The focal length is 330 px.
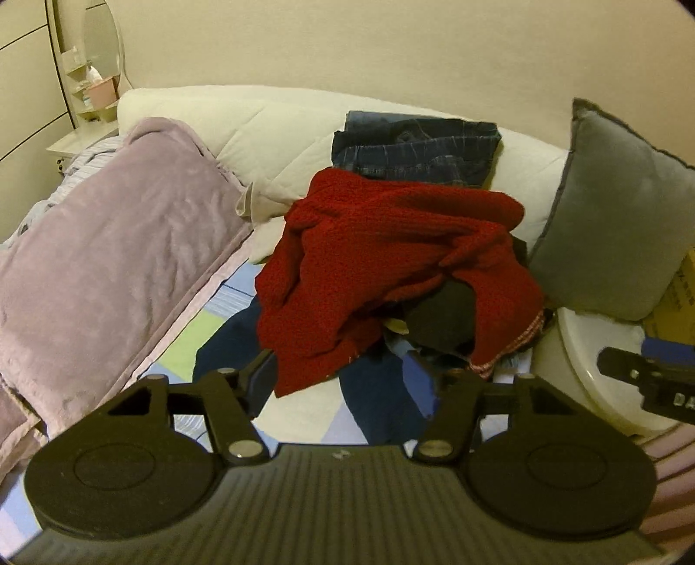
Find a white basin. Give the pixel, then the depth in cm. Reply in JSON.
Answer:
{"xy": [586, 383], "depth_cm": 44.9}

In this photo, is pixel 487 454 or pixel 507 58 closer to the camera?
pixel 487 454

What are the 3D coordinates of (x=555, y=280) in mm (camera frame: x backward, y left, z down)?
(-525, -412, 10)

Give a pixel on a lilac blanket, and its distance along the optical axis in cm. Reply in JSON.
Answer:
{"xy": [108, 270], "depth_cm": 51.5}

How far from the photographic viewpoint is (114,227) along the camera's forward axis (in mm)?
546

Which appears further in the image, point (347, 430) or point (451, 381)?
point (347, 430)

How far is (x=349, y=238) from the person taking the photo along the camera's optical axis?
34.0 centimetres

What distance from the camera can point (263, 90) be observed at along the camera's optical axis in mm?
689

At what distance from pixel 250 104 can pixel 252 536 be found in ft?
2.623

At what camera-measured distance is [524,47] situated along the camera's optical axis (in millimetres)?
444

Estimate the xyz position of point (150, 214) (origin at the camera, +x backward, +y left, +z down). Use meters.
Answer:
(-0.594, 0.401, -0.129)

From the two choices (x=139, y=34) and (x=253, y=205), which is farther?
(x=139, y=34)

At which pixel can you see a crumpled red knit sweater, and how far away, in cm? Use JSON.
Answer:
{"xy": [391, 270], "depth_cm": 34.0}

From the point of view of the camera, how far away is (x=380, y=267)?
0.339 metres

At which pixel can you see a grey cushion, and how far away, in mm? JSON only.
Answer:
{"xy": [608, 217], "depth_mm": 395}

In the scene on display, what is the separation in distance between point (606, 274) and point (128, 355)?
89.9 centimetres

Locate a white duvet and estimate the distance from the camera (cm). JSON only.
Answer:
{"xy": [260, 126], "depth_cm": 66.5}

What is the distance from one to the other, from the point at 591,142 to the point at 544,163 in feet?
0.456

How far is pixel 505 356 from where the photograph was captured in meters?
0.397

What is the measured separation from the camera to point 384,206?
33.7 cm

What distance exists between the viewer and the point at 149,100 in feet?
2.670

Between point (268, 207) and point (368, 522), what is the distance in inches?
25.80
